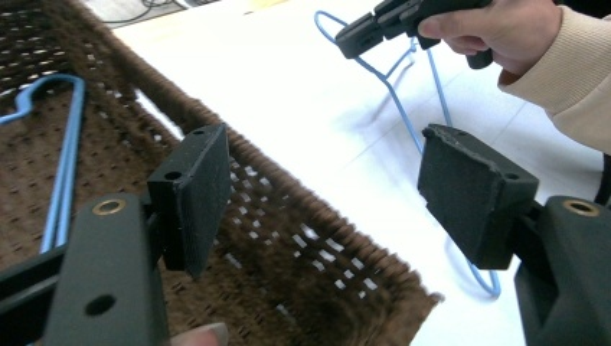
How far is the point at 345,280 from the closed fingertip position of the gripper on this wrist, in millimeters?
61

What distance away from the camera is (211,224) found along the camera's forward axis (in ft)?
0.31

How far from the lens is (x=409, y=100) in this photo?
391mm

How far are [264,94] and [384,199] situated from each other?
18.2 cm

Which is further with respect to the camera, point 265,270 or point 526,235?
point 265,270

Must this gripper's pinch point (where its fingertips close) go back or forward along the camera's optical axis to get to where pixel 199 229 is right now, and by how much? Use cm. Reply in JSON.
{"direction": "back", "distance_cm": 2.3}

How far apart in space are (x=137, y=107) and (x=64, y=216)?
0.315 ft

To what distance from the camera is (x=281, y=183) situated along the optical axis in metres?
0.14

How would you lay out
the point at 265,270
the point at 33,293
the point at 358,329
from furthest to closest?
the point at 265,270
the point at 358,329
the point at 33,293

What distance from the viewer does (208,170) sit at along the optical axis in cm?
9.1

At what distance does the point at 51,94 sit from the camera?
30.9 centimetres

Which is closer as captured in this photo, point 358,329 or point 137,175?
point 358,329

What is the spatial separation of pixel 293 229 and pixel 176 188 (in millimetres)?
83

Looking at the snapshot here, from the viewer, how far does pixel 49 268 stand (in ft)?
0.22

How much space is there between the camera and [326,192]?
283 millimetres

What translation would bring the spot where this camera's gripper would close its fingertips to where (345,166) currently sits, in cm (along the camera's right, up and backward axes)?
(3.4, 0.2, -19.9)

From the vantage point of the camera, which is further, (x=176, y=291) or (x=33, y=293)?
(x=176, y=291)

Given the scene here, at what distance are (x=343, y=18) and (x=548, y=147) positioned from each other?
1.151ft

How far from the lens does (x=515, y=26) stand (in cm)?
25.0

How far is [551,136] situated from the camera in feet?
1.24

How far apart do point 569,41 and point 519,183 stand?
27.9cm

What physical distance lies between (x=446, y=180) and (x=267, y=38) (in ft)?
1.34

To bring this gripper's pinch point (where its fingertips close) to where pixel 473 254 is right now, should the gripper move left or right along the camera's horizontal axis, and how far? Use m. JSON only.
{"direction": "right", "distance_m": 0.041}

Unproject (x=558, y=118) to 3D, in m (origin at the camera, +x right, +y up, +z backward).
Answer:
(0.247, 0.053, -0.303)

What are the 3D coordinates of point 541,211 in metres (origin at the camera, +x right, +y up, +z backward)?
(0.059, -0.010, -0.078)

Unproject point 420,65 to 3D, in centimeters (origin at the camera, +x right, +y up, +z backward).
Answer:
(16.5, 15.5, -44.8)

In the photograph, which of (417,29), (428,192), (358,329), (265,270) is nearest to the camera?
(428,192)
